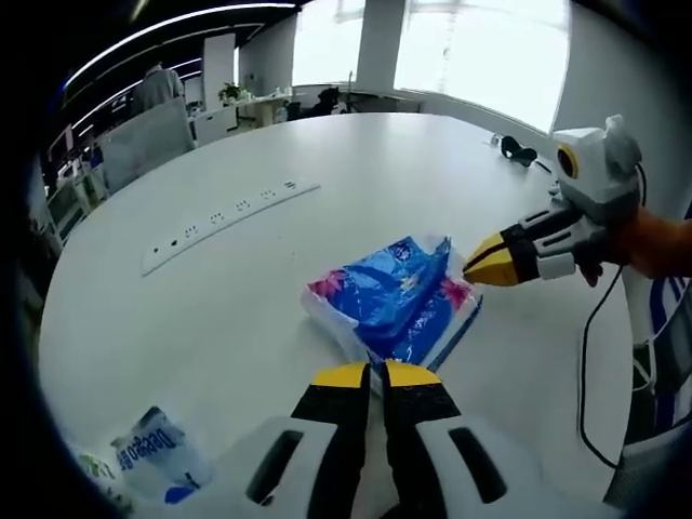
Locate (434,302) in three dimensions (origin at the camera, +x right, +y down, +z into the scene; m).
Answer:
(0.053, 0.029, 0.177)

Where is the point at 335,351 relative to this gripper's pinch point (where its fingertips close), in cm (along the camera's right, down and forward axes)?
(-2.1, 1.3, 3.6)

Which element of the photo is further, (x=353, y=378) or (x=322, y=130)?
(x=322, y=130)

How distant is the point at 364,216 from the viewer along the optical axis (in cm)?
28.3

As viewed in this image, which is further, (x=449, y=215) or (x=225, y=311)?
(x=449, y=215)

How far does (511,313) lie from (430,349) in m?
0.109

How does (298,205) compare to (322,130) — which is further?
(322,130)

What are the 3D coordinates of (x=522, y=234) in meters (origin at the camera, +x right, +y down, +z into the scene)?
(0.135, -0.028, 0.165)

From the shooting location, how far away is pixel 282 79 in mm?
2960

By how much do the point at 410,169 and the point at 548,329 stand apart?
366mm

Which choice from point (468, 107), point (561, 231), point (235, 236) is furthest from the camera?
point (468, 107)

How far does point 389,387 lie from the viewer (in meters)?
0.085

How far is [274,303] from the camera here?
18.4 cm

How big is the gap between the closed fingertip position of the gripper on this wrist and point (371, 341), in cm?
1.4

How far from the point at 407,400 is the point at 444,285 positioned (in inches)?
5.12

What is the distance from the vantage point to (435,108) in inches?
71.71

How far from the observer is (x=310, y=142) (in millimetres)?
507

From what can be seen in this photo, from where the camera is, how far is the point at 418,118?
0.997 metres

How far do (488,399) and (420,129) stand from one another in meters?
0.885

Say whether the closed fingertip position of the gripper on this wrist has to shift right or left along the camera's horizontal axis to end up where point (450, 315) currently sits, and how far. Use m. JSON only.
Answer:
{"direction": "right", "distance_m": 0.069}

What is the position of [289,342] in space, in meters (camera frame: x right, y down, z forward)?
(-0.060, 0.058, 0.161)

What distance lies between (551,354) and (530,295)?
7.5cm

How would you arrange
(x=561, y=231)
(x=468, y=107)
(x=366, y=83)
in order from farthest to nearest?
(x=366, y=83) → (x=468, y=107) → (x=561, y=231)

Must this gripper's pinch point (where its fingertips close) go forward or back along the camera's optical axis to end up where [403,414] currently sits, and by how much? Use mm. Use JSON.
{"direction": "back", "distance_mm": 59}

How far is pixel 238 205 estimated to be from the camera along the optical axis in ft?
0.932

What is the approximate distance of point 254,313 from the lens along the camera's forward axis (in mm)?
174

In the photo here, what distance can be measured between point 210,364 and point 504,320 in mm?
262
